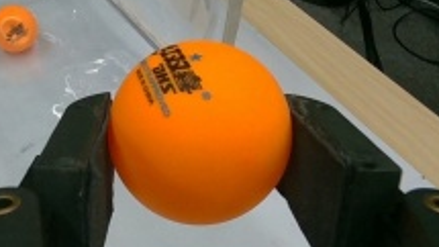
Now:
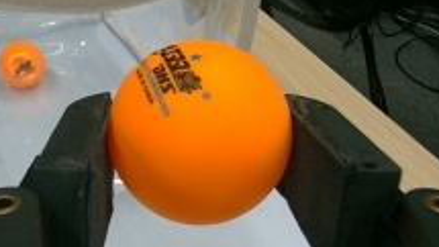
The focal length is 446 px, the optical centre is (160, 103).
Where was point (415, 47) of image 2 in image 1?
[412, 21]
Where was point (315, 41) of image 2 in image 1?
[312, 17]
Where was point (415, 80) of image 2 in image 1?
[413, 53]
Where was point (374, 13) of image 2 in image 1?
out of view
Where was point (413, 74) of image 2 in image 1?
[411, 47]
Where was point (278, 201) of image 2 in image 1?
hidden
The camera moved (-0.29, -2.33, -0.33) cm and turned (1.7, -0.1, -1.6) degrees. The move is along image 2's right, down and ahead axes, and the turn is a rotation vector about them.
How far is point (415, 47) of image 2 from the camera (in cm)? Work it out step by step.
Match in image 1: (412, 21)
Lens distortion: small
Without the rotation = (412, 21) rotated by (-1.7, 0.1, 1.6) degrees = (414, 42)
Parallax in y = 42 - 47 = -5 px, too small to triangulate
Estimated depth: about 161.6 cm
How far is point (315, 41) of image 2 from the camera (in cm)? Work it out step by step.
Match in image 1: (312, 17)
Lens distortion: small
Without the rotation = (312, 17) rotated by (-1.7, 0.1, 1.6) degrees = (314, 35)
Parallax in y = 35 - 41 = -6 px, too small to triangulate
Estimated depth: about 158.5 cm
